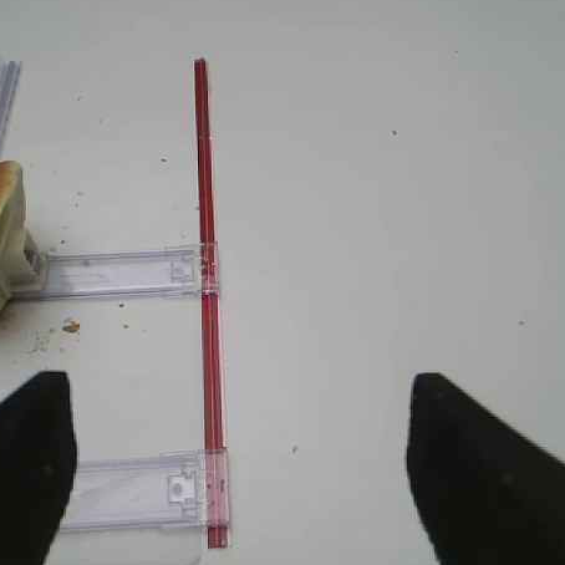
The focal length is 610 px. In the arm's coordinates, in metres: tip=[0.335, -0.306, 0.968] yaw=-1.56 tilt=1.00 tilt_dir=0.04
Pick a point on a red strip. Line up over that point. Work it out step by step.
Red strip: pixel (204, 284)
Spot straight below the gripper: below the image
Error right in the image: about -0.033 m
Error up in the image: about 0.174 m
Image right, in the arm's axes = (cos(yaw), sin(yaw)) = (cos(-1.56), sin(-1.56)) = (0.011, -1.000)
Image up, in the arm's axes = (-sin(yaw), cos(yaw)) = (1.000, 0.011)
Move = error right * image right + error up * image up = -0.033 * (0.011, -1.000) + 0.174 * (1.000, 0.011) = (0.174, 0.035) m
New position = tip + move = (0.335, -0.306) + (0.174, 0.035) = (0.509, -0.271) m
Length of the move = sqrt(0.174^2 + 0.035^2) = 0.177 m
Lined up already (within 0.02 m)? 0.177 >= 0.02, so no
